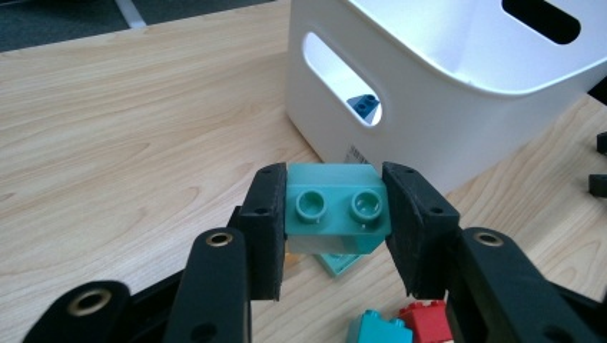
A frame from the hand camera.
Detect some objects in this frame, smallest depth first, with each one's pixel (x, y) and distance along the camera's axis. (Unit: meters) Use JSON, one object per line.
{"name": "black plastic part", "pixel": [212, 303], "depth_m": 0.064}
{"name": "black plastic part", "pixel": [503, 296], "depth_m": 0.064}
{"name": "black plastic part", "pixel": [92, 312], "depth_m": 0.064}
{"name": "black plastic part", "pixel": [424, 225], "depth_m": 0.089}
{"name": "black plastic part", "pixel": [261, 217], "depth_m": 0.089}
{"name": "white plastic bin", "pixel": [445, 90], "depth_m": 0.142}
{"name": "red toy block", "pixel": [428, 323], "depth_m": 0.189}
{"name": "black plastic part", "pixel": [364, 105], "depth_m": 0.287}

